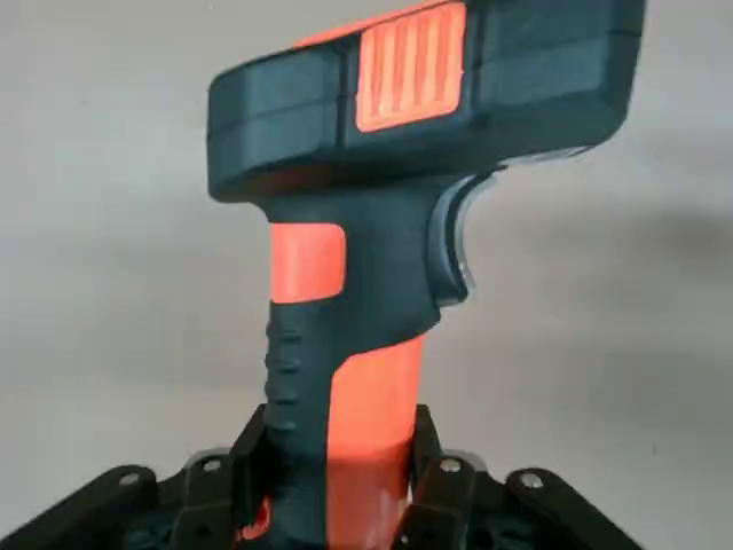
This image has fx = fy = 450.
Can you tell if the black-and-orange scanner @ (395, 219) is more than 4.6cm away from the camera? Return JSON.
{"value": true}
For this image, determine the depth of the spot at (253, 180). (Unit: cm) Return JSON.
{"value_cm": 10.3}
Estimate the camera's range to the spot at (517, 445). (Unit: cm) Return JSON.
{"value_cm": 43.9}
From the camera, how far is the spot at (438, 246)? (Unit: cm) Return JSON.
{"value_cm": 11.0}
